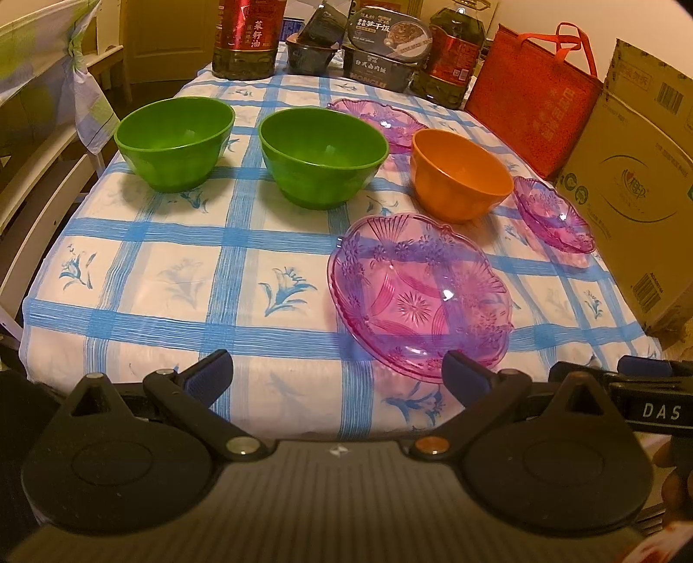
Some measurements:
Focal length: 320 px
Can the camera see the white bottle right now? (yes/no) No
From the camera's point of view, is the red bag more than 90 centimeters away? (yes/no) No
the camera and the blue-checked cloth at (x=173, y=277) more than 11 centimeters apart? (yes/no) Yes
